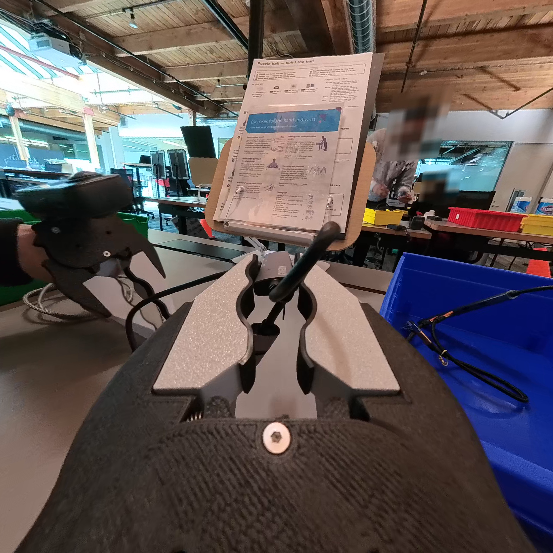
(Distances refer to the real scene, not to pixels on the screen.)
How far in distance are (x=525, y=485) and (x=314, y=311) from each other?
156 mm

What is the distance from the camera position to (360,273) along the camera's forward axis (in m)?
0.589

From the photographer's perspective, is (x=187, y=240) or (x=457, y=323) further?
(x=187, y=240)

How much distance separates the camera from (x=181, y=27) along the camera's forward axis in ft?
13.594

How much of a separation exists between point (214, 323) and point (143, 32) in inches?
267.64

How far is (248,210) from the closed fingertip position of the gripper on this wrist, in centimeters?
36.5

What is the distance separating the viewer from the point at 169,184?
3920 millimetres

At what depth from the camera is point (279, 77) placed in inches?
21.77

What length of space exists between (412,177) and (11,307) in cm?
246.3

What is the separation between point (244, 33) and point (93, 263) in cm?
539.6

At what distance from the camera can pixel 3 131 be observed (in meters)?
4.570

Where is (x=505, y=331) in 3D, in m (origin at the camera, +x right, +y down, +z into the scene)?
(0.329, 0.079, 0.333)

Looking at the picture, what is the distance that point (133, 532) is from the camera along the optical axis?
38mm

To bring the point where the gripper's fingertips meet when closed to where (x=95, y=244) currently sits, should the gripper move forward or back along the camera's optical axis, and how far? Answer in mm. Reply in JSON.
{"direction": "forward", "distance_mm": 80}

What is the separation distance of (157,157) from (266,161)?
2965 mm

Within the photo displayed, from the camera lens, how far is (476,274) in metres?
0.336

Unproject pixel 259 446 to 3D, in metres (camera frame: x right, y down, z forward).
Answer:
(-0.003, 0.036, 0.049)

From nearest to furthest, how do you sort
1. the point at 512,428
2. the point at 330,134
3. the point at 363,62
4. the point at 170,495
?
the point at 170,495, the point at 512,428, the point at 330,134, the point at 363,62

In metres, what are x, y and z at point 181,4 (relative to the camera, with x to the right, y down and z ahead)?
(-1.472, -4.231, 3.609)

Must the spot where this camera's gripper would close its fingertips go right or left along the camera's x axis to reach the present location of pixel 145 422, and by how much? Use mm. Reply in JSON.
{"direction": "left", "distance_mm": 31}

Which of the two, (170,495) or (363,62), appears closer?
(170,495)

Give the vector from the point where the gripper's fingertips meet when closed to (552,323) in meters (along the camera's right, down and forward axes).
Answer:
(0.365, 0.076, 0.154)

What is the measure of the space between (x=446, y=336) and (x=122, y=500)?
1.345 ft

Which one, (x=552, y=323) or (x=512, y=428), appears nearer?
(x=512, y=428)

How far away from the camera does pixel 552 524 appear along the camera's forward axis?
0.405ft

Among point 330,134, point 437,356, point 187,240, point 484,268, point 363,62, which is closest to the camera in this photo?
point 437,356

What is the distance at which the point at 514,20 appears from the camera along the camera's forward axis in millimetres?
3340
